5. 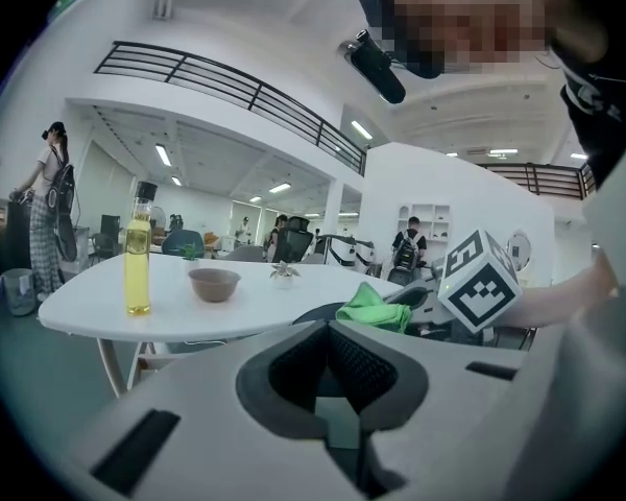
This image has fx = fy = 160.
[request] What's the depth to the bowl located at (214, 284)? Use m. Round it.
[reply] 0.3 m
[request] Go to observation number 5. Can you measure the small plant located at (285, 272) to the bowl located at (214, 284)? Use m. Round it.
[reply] 0.2 m
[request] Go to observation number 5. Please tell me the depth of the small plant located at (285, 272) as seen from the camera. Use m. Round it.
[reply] 0.4 m
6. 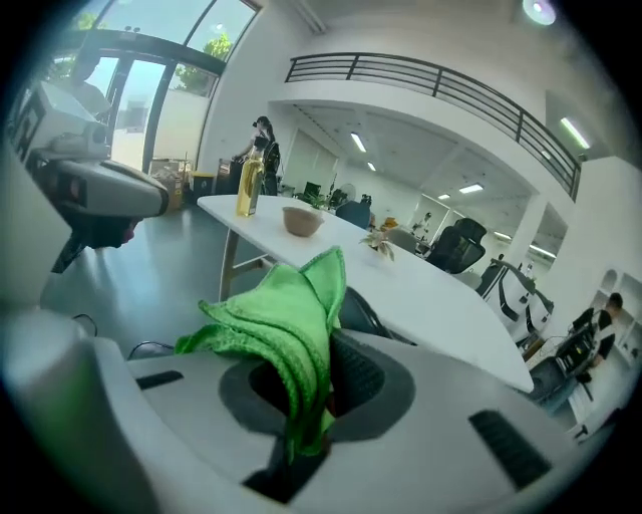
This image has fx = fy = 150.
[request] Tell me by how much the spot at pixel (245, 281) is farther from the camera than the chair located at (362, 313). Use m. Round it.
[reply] 1.1 m
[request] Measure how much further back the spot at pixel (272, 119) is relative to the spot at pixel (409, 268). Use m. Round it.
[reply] 2.1 m
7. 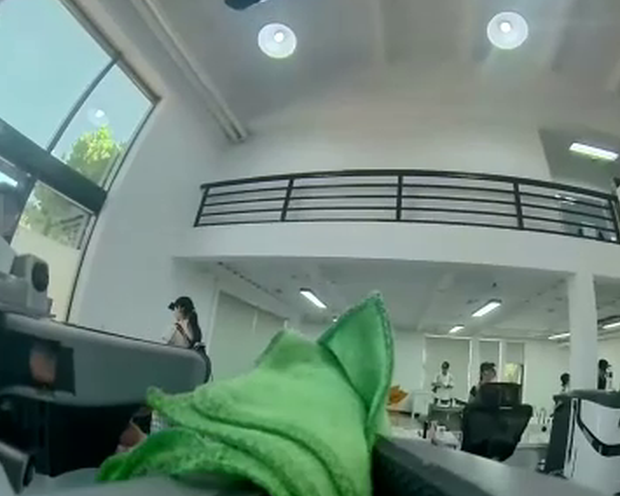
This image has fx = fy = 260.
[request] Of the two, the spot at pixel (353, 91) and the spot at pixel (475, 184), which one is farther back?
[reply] the spot at pixel (353, 91)
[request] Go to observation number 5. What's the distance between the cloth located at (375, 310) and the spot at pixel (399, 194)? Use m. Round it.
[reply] 3.3 m
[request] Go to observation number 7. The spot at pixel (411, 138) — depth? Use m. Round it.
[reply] 3.5 m
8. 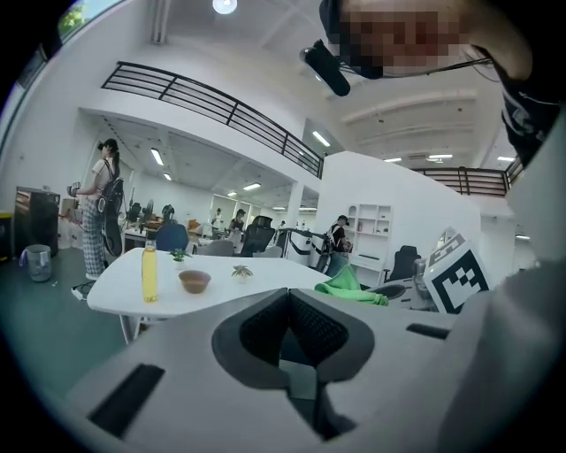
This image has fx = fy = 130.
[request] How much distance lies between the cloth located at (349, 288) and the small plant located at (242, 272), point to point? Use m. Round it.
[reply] 0.4 m
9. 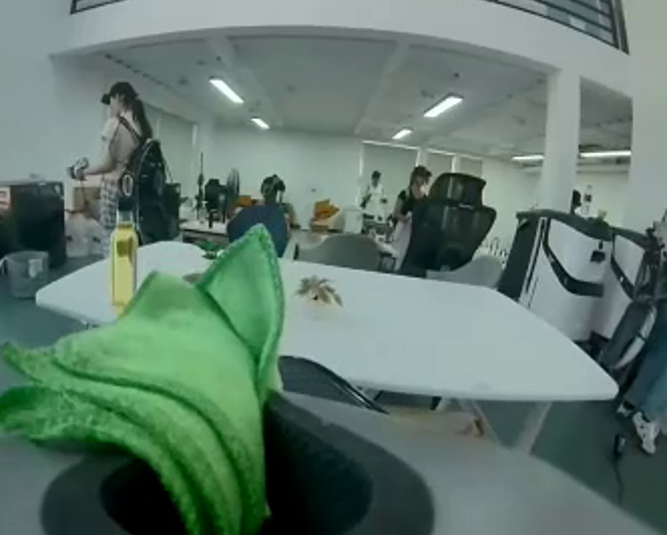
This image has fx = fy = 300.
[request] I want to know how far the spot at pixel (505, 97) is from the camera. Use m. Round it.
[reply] 3.6 m
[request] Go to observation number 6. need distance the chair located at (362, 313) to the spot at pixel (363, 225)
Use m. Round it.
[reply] 1.6 m
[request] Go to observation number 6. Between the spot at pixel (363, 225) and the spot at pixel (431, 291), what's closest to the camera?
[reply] the spot at pixel (431, 291)
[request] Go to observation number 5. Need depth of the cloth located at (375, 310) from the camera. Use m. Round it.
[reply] 0.2 m
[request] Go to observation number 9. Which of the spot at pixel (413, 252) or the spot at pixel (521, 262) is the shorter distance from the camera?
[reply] the spot at pixel (413, 252)
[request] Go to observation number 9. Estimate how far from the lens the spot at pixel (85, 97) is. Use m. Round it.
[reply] 2.6 m
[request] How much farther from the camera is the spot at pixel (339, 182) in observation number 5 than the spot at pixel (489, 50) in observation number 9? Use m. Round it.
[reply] 1.0 m
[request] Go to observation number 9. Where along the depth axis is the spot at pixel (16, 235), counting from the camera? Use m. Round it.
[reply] 1.6 m
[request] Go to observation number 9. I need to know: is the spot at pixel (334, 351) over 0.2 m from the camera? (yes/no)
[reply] yes
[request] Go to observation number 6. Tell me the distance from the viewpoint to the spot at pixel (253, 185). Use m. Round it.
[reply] 0.3 m
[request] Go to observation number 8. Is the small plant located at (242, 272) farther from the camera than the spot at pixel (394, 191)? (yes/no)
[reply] no
